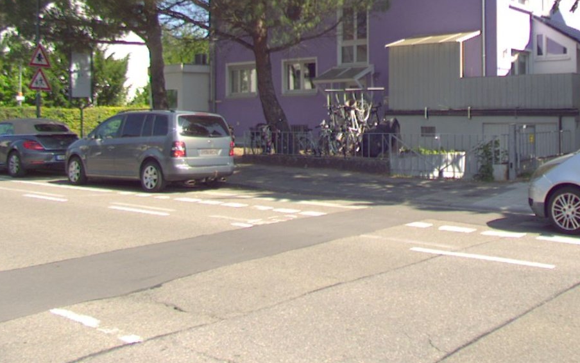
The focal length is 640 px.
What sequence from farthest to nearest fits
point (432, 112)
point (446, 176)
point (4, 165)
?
point (432, 112) → point (4, 165) → point (446, 176)

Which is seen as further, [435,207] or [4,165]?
[4,165]

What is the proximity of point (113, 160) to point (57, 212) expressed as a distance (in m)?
3.26

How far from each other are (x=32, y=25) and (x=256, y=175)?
1090cm

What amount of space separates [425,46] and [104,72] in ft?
86.8

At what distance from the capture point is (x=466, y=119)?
18501mm

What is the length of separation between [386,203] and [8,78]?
33602 mm

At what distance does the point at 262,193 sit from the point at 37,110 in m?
29.6

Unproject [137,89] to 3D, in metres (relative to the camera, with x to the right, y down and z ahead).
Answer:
(-10.08, -6.06, 44.71)

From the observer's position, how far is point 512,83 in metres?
17.4

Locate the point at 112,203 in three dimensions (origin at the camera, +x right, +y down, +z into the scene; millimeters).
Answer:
(-3018, 344, 11860)

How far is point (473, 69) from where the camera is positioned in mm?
19768

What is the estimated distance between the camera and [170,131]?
1301 cm

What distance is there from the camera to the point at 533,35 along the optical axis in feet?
69.0

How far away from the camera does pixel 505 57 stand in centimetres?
1955

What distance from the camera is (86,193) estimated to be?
13732 mm

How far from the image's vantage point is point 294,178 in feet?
50.6

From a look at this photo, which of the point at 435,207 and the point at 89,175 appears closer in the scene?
the point at 435,207

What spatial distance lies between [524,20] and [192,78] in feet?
47.3

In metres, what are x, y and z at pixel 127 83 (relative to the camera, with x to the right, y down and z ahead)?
(-10.22, -6.16, 42.47)

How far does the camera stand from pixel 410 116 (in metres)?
19.8

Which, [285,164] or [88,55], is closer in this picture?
[285,164]

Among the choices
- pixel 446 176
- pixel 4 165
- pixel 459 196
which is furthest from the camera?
pixel 4 165
